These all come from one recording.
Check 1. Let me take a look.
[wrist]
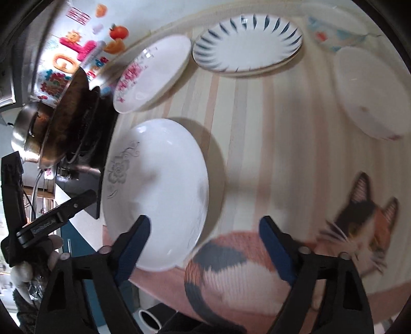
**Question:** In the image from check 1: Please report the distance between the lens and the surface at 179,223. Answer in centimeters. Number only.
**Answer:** 17.7

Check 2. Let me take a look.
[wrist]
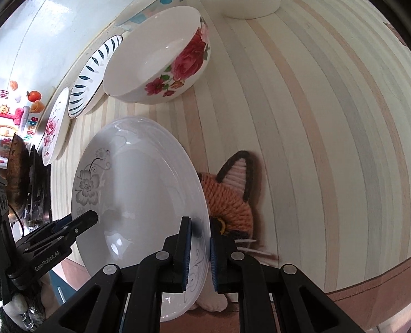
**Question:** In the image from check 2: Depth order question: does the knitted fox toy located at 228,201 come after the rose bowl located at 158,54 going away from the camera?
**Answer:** No

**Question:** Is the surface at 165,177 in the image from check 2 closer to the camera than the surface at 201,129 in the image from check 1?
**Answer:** Yes

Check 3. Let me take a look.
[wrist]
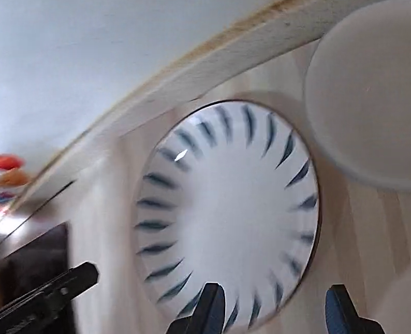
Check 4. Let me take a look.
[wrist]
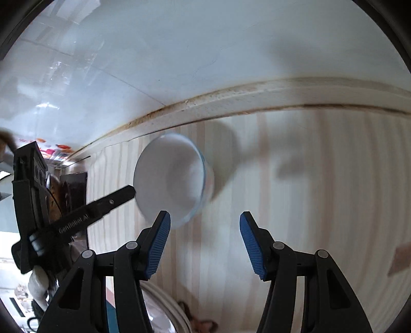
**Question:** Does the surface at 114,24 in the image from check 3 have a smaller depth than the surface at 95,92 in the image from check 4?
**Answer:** No

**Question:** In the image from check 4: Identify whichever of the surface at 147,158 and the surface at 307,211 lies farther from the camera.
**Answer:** surface at 147,158

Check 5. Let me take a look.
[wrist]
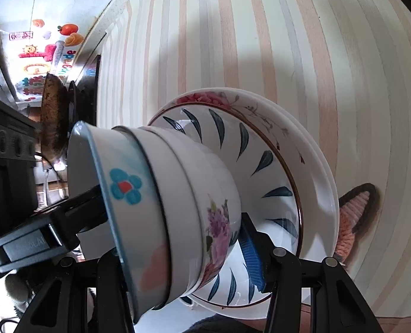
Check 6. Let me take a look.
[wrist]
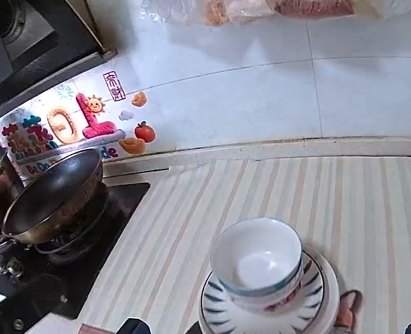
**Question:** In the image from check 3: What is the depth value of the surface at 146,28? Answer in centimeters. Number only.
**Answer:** 20.5

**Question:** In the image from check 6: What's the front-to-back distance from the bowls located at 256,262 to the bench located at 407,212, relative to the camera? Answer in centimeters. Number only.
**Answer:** 8.4

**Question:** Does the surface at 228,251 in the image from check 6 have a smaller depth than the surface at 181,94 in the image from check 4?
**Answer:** No

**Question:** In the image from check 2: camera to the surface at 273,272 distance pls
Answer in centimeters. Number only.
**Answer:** 6.0

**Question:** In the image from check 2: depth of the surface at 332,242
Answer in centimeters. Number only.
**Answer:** 7.7

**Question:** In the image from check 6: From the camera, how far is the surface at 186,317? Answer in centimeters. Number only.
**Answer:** 43.6

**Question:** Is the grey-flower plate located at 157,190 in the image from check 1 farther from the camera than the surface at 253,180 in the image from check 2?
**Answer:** Yes

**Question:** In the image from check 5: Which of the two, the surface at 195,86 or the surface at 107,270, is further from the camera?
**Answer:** surface at 195,86

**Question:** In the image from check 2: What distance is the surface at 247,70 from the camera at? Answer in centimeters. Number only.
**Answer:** 11.6

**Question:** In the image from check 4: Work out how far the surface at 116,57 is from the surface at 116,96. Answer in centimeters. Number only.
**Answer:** 7.6

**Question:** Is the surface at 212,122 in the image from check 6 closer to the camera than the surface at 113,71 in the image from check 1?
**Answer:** No

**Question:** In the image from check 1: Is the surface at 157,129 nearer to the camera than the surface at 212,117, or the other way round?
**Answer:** surface at 212,117

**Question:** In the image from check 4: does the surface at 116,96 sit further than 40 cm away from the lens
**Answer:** No

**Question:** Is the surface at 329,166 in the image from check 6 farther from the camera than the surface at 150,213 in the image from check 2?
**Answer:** Yes

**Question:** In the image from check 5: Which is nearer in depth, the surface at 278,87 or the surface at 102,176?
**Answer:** surface at 102,176

